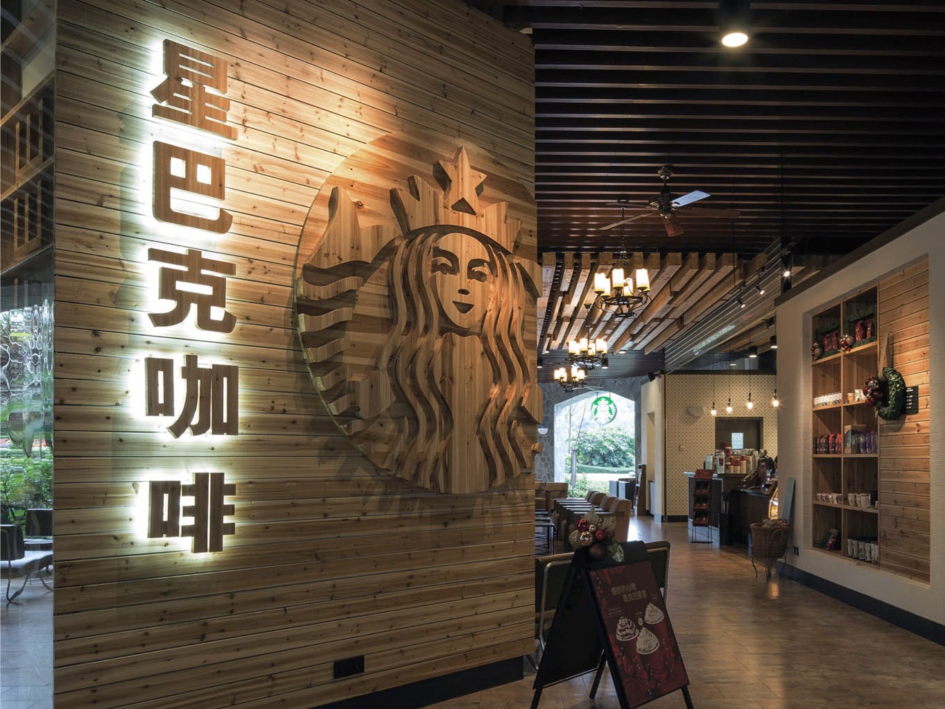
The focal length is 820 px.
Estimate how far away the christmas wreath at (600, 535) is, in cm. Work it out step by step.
Edges: (569, 542), (620, 542)
Physical span ≈ 28.4 cm
Apparent span = 620 - 569 = 51 px
Depth = focal length × physical span / apparent span = 820 × 28.4 / 51 = 456.6 cm
